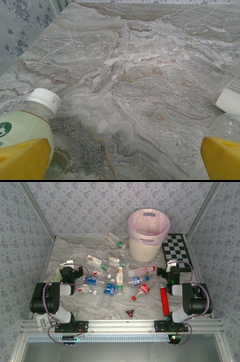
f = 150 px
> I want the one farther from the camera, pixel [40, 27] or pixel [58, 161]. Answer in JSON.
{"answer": "pixel [40, 27]"}
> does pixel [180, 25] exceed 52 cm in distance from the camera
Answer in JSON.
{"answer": false}
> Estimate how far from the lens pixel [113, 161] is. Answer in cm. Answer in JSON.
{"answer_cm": 14.7}
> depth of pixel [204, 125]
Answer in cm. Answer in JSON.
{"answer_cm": 16.1}
